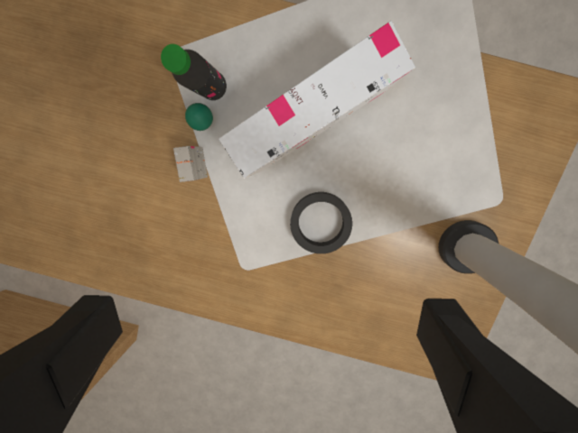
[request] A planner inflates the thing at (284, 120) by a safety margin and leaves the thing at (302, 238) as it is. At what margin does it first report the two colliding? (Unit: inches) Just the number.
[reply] 2.9
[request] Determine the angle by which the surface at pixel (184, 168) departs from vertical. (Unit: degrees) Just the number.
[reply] 90
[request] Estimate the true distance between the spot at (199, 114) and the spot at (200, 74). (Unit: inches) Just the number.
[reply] 3.3
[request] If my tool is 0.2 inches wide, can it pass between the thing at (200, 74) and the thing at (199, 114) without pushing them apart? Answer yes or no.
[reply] yes
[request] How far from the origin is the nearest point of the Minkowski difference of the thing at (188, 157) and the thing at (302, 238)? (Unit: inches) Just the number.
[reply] 6.2
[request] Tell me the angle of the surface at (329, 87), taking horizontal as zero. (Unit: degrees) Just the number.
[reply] 0
